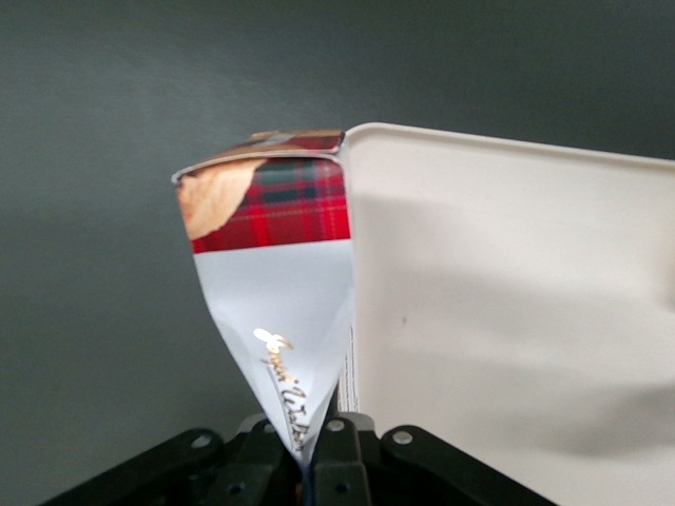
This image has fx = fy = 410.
Going straight from point column 615, row 439 to the box @ column 276, row 264 covers 0.322 m.
The box @ column 276, row 264 has a depth from the camera of 0.106 m.
The depth of point column 167, row 359 is 0.295 m.
In camera coordinates, point column 148, row 211 has a depth of 0.283 m.
Point column 497, row 174 lies at roughly 0.278 m from the camera.
Point column 615, row 439 appears at a camera distance of 0.300 m.
The depth of point column 201, row 244 is 0.106 m.
